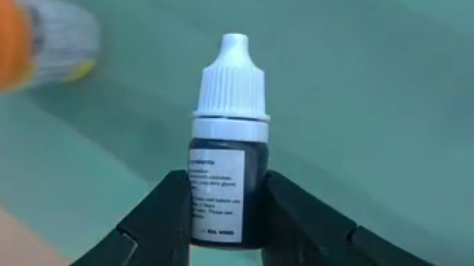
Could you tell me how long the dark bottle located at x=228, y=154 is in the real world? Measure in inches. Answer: It comes to about 1.9 in.
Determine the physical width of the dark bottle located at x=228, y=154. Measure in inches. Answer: Close to 0.7 in.
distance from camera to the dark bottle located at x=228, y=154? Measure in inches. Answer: It's roughly 3.7 in from the lens.
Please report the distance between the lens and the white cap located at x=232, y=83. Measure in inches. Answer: Depth: 3.8 in.
